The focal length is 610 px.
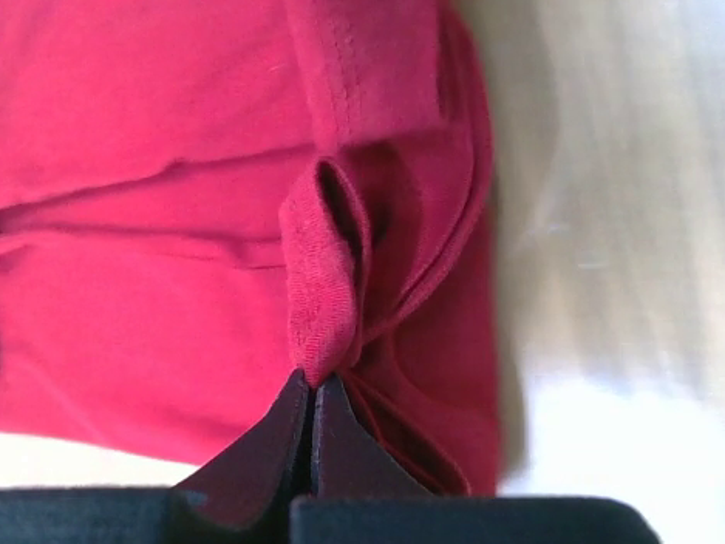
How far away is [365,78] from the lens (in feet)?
0.525

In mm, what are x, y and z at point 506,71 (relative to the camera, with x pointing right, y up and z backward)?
(44, 61, -191)

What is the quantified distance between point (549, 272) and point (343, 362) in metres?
0.085

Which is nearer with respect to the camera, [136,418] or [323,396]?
[323,396]

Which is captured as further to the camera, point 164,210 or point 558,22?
point 164,210

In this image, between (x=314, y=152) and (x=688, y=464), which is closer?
(x=688, y=464)

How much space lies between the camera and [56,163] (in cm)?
29.2

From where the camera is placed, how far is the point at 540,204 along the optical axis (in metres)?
0.192

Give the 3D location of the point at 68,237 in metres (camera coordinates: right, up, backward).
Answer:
(-0.144, 0.017, -0.292)

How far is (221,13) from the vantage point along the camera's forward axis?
0.235 metres

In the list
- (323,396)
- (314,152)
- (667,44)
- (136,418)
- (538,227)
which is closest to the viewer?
(323,396)

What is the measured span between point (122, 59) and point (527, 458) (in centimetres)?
23.1

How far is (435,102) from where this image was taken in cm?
16.5

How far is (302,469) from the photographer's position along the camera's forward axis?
8.8 cm

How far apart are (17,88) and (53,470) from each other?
208mm

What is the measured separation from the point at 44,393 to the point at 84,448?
0.040m

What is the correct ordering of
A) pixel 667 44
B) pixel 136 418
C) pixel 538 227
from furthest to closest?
pixel 136 418, pixel 538 227, pixel 667 44

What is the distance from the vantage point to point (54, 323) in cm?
31.1

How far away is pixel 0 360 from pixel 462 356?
285mm

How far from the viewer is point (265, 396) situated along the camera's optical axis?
0.250m

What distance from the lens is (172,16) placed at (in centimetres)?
24.7

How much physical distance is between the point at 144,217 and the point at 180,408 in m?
0.089

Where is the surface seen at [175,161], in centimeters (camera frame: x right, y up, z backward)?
(-7.8, 4.6, -25.3)
